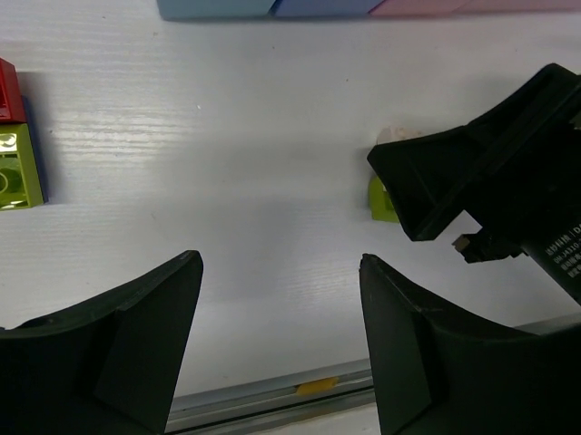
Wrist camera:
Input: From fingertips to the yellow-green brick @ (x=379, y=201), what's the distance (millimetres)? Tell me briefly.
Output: Close to 148 millimeters.
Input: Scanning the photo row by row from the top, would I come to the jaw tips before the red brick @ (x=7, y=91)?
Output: No.
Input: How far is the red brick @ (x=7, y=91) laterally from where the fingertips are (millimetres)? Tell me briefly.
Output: Should be 145 millimeters left.
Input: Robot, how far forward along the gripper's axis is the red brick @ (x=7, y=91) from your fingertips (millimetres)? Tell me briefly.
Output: 89 millimeters or so.
